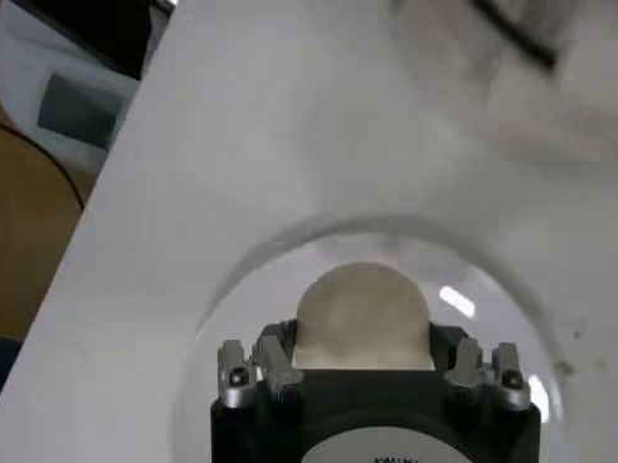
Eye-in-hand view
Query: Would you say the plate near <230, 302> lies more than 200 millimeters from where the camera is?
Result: yes
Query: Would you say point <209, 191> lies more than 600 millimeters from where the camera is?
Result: no
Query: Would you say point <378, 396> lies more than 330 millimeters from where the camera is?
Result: no
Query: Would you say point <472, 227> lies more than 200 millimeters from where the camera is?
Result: yes
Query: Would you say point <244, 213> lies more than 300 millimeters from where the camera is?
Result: yes
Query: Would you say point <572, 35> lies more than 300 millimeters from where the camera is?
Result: no
